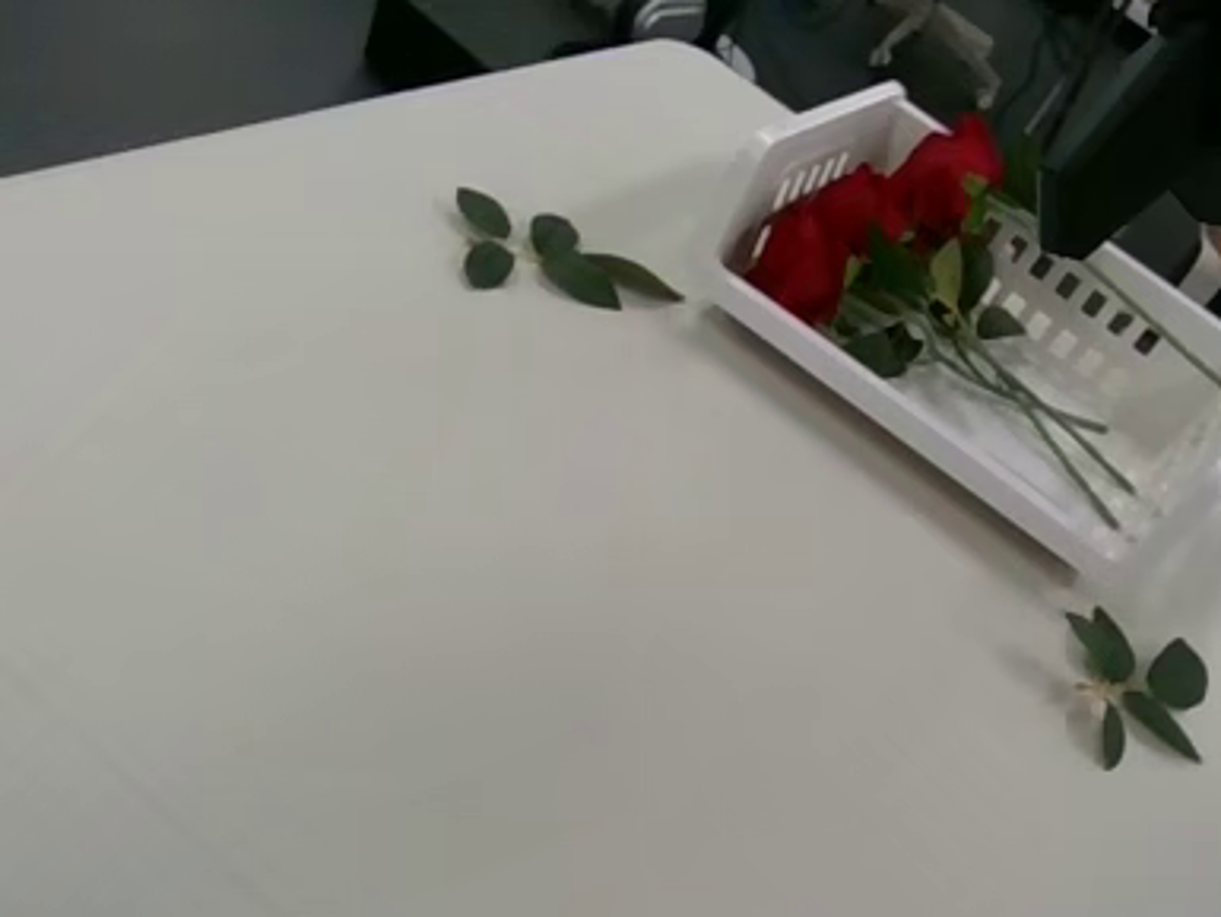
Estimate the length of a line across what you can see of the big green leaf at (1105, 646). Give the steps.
Actual span ≈ 4.1 cm
Endpoints: (1091, 617), (1122, 680)
Apparent span = √((1122 − 1091)² + (680 − 617)²) = 70 px
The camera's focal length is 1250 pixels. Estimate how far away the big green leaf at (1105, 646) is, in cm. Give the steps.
Distance = focal length × actual span ÷ apparent span = 1250 × 4.1 ÷ 70 = 73.2 cm
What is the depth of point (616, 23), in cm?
235.4
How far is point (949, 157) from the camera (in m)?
0.88
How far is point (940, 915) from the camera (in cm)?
56.3
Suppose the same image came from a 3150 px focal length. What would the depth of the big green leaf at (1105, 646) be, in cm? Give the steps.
Distance = focal length × actual span ÷ apparent span = 3150 × 4.1 ÷ 70 = 184.5 cm
